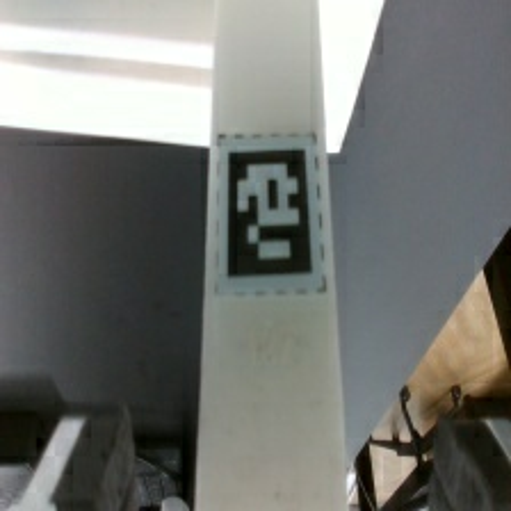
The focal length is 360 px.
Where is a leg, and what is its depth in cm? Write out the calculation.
Location: (270, 343)
Edges: (206, 255), (331, 255)
Size in pixels = 331 - 206 = 125 px
Actual size: about 3.2 cm
Distance = focal length * actual size / size in pixels = 360 * 3.2 / 125 = 9.2 cm
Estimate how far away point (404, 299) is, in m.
0.315
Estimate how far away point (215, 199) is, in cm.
9.6
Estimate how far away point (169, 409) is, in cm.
39.3
